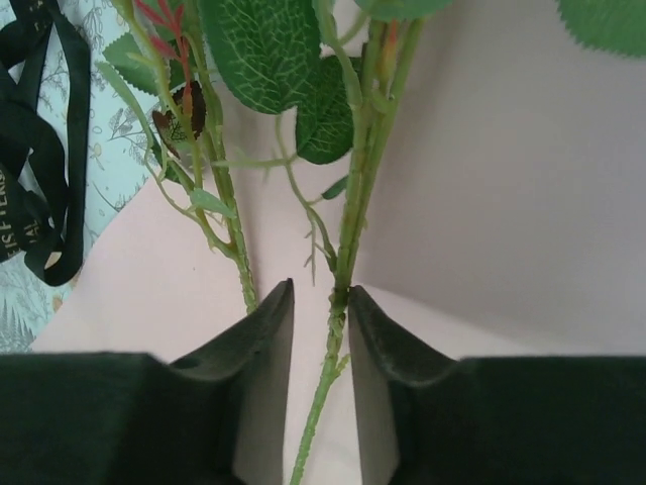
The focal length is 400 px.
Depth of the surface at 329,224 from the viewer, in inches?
6.4 inches.
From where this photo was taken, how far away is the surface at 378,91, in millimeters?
123 millimeters.
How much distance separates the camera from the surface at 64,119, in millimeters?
275 millimeters.
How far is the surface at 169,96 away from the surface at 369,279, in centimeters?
10.7 centimeters.
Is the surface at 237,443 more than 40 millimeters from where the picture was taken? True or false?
True.
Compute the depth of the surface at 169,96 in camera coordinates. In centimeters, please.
15.5 centimeters.
